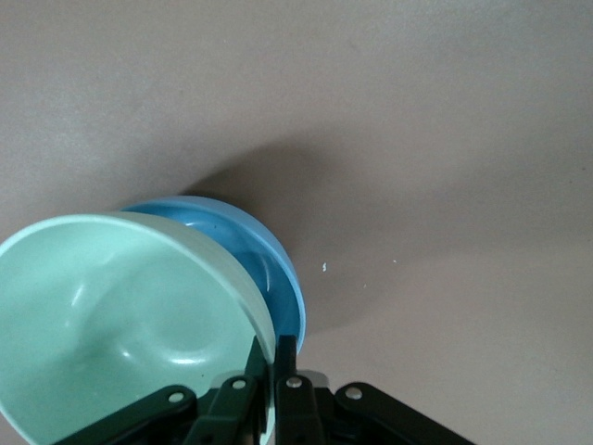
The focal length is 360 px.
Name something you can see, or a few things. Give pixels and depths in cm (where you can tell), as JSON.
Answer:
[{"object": "green bowl", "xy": [121, 307], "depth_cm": 19.8}, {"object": "blue bowl", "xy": [273, 264]}]

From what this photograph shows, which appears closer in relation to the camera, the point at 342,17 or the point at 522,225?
the point at 342,17

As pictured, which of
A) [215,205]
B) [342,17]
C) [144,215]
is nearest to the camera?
[144,215]

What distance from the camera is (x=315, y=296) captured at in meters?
0.250

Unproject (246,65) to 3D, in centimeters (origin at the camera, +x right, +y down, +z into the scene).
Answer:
(-2.8, -8.6, 19.4)

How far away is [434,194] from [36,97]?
0.795 ft

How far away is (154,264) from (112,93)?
0.102m

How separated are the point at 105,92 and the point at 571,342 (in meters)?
0.343

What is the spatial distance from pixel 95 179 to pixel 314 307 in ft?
0.549

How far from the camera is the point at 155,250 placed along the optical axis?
7.31 inches

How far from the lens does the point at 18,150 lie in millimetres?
223

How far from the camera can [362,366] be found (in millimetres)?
271

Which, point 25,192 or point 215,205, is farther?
point 25,192

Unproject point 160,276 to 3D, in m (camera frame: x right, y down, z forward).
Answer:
(-0.076, 0.029, 0.198)

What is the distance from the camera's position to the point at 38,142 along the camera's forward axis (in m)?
0.220

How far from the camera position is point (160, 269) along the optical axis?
0.195 metres

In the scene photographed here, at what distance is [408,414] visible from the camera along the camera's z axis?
0.324ft

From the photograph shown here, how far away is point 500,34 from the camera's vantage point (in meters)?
0.179
